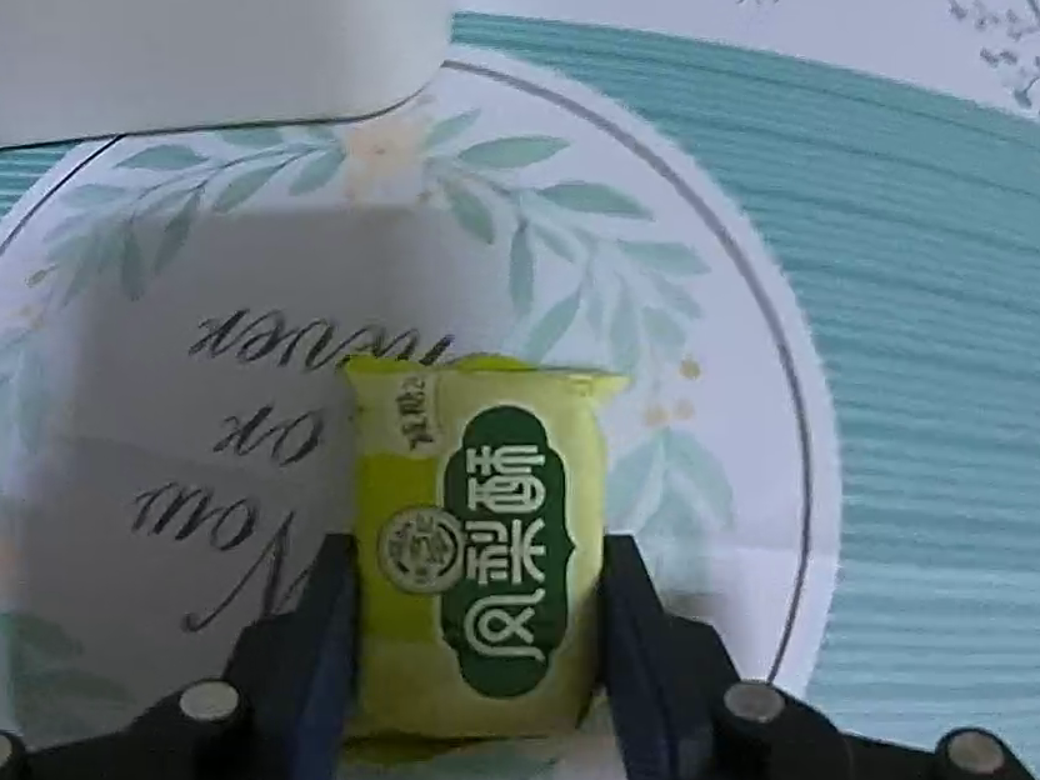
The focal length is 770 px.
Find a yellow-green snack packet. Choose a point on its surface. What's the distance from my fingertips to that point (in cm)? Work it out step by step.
Where the fingertips would meet: at (484, 568), depth ≈ 12.9 cm
Yellow-green snack packet: at (478, 458), depth ≈ 11.4 cm
Ahead = object depth − fingertip depth = 11.4 − 12.9 = -1.5 cm
Right of the fingertips ≈ -0.1 cm
Down from the fingertips ≈ -2.1 cm
Total distance = √(ahead² + right² + down²) = √((-1.5)² + (-0.1)² + (-2.1)²) = 2.6 cm
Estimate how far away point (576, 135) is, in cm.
16.1
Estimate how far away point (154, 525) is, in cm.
13.4
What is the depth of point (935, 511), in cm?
12.7
